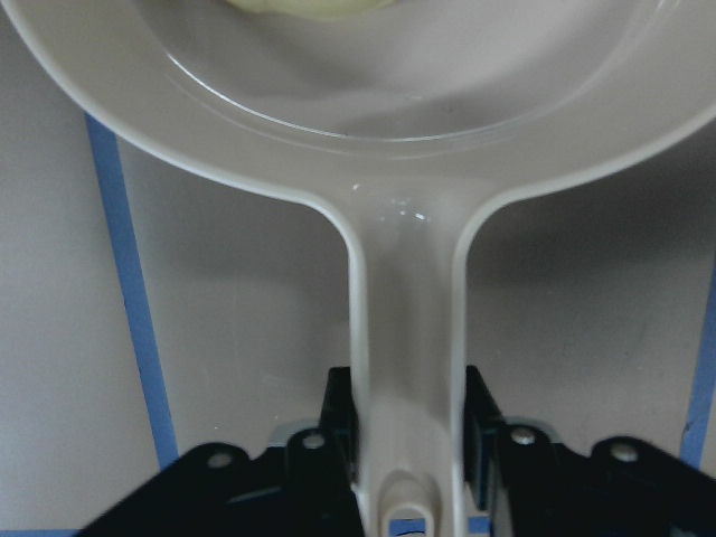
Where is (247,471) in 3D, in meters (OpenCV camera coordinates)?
(-0.023, 0.039, 0.099)

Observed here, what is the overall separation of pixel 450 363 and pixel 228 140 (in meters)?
0.095

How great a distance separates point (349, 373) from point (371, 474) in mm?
28

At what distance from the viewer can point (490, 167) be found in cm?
15.5

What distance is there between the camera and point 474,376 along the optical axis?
0.463 feet

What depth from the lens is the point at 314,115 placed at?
0.185 meters

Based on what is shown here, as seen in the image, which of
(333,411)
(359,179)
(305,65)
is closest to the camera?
(333,411)

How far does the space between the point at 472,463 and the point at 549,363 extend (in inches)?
4.17

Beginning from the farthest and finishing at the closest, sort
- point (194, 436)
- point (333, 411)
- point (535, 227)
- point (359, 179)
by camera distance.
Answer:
point (194, 436) → point (535, 227) → point (359, 179) → point (333, 411)

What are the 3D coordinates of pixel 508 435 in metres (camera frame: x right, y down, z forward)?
(0.030, 0.036, 0.110)

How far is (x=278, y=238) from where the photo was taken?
0.665 feet

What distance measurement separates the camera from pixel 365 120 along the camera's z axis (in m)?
0.186

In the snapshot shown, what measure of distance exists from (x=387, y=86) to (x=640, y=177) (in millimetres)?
101

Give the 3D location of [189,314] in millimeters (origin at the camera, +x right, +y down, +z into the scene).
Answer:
(-72, 19, 212)

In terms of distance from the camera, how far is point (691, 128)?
13.5 centimetres

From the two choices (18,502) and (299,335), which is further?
(18,502)

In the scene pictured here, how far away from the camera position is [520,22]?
0.585ft

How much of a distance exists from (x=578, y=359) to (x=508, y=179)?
114 millimetres

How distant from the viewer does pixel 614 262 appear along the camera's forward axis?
208 millimetres

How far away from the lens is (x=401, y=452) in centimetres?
14.7

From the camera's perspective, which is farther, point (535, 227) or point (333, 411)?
point (535, 227)

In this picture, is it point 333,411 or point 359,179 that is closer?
point 333,411

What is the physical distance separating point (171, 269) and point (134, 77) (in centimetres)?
7.6
